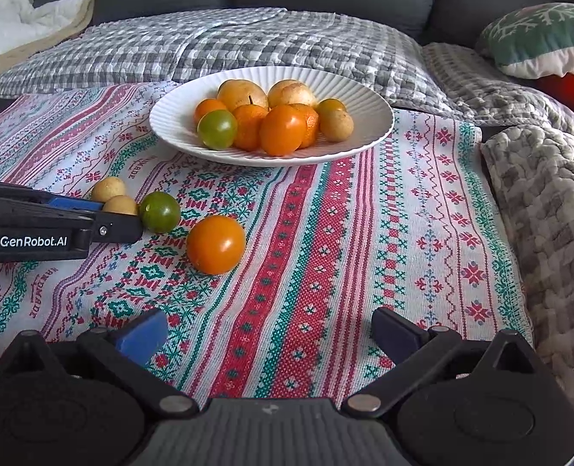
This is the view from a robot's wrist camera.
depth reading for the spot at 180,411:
5.2 centimeters
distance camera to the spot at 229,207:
21.5 centimeters
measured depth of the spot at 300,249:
19.1 centimeters
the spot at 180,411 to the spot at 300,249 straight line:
14.4 centimeters
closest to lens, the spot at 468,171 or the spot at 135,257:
the spot at 135,257
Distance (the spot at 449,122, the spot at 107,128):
35.3 centimeters
